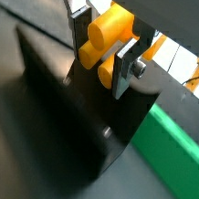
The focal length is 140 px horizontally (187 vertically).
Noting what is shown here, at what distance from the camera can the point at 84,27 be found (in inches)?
5.29

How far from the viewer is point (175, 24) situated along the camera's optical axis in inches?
2.48

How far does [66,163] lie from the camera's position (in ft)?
0.362

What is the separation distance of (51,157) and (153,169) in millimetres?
166

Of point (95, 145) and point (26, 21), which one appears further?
point (26, 21)

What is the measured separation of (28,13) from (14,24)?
64 mm

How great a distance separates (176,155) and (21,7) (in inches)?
13.82

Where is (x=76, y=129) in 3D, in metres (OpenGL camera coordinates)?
(-0.018, -0.017, -0.108)

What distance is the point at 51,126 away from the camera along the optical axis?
129 millimetres

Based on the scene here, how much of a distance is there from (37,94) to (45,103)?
0.044 feet

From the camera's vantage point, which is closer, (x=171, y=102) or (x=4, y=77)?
(x=4, y=77)

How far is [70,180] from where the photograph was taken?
0.103m

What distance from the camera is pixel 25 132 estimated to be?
10.4 cm

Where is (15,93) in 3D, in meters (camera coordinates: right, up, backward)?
(-0.077, 0.004, -0.125)

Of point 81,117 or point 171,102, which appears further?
point 171,102

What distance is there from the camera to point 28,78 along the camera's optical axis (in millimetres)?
143

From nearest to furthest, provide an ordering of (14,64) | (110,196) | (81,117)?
(81,117) → (110,196) → (14,64)

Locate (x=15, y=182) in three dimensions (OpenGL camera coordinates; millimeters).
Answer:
(-46, -34, -77)

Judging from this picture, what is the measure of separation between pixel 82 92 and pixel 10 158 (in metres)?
0.134

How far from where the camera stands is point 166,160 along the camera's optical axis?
0.205m

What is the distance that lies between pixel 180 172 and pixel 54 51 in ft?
0.924

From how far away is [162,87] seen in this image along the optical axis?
0.567m

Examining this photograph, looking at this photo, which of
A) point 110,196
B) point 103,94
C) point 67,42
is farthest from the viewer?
point 67,42
